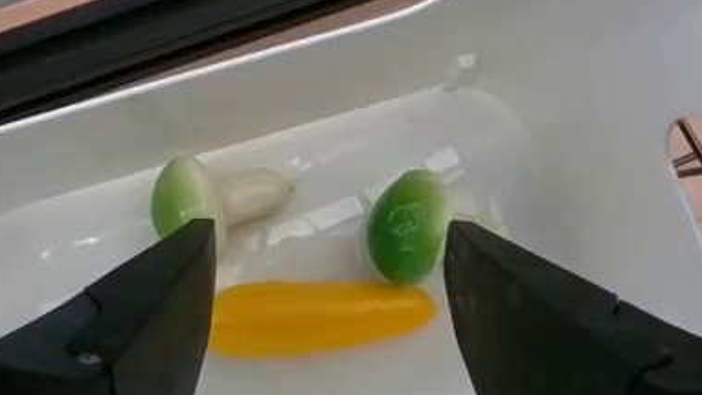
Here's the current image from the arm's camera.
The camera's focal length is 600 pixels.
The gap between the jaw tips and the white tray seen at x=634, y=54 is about 8 centimeters.
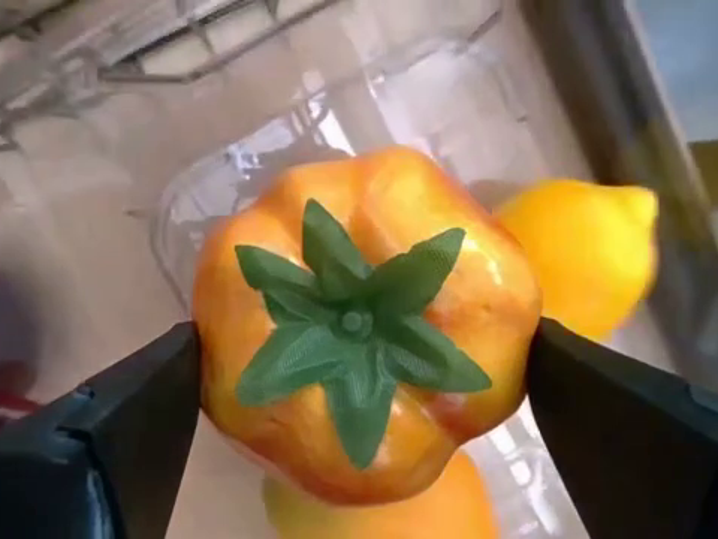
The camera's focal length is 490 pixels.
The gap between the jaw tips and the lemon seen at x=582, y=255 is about 8 centimeters.
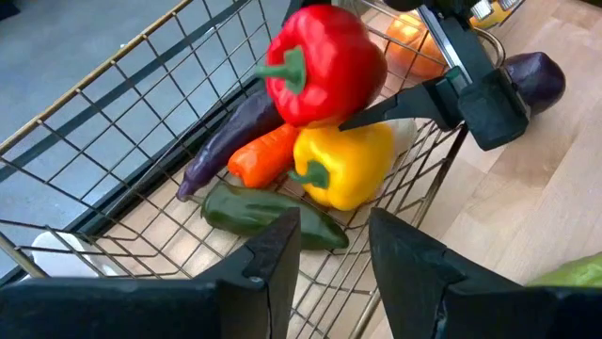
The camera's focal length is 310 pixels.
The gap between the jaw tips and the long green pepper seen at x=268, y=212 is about 15 centimeters.
